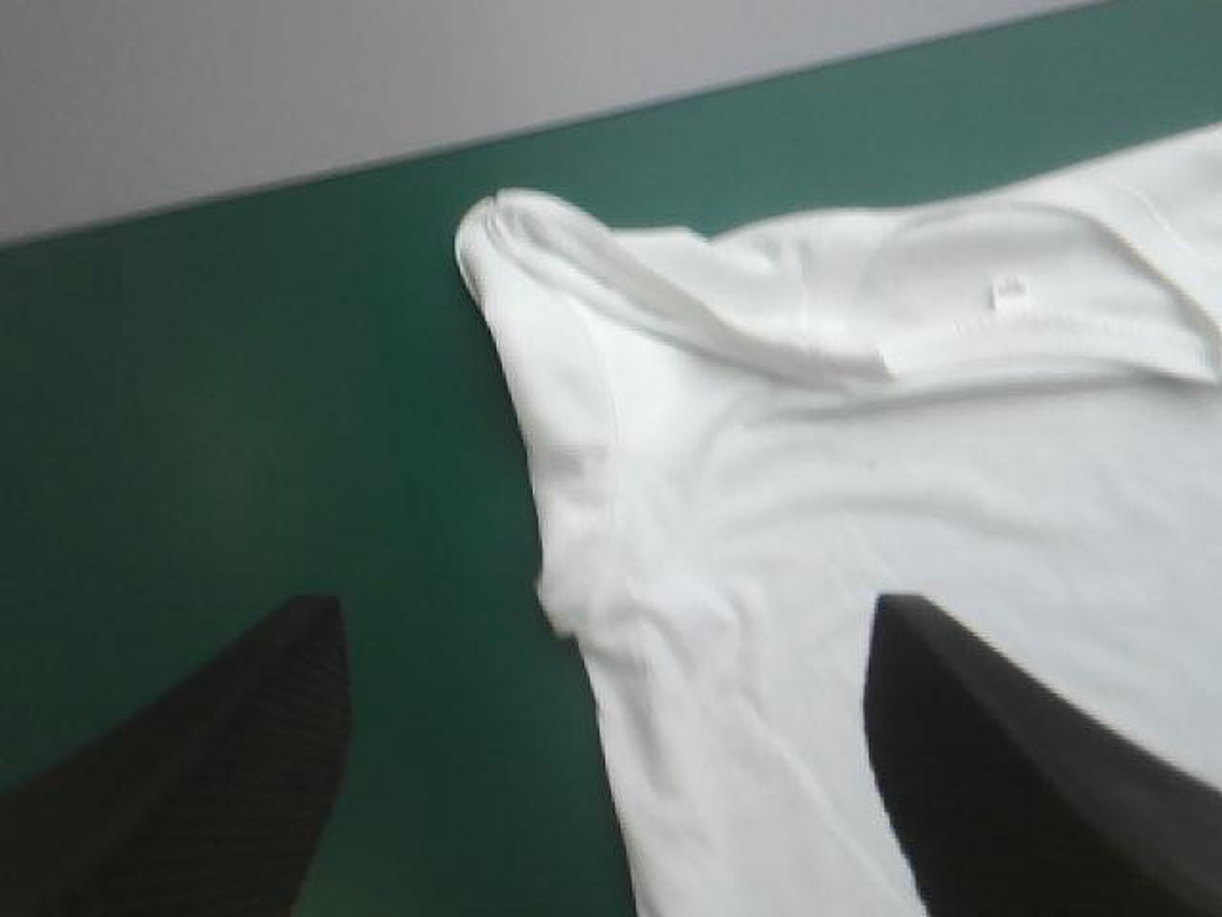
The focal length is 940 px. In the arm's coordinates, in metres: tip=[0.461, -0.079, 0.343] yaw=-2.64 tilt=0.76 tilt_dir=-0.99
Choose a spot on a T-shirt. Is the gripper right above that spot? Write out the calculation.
T-shirt: at (919, 442)
Spot straight below the gripper: (666, 756)
Error right in the image: about 0.112 m
Error up in the image: about 0.122 m
Image right, in the arm's axes = (cos(yaw), sin(yaw)) = (cos(-2.64), sin(-2.64)) = (-0.877, -0.481)
Image up, in the arm's axes = (-sin(yaw), cos(yaw)) = (0.481, -0.877)
Move = error right * image right + error up * image up = 0.112 * (-0.877, -0.481) + 0.122 * (0.481, -0.877) = (-0.040, -0.161) m
New position = tip + move = (0.461, -0.079) + (-0.040, -0.161) = (0.421, -0.240) m
Length of the move = sqrt((-0.040)^2 + (-0.161)^2) = 0.166 m
Lined up (within 0.02 m)? 0.166 >= 0.02, so no
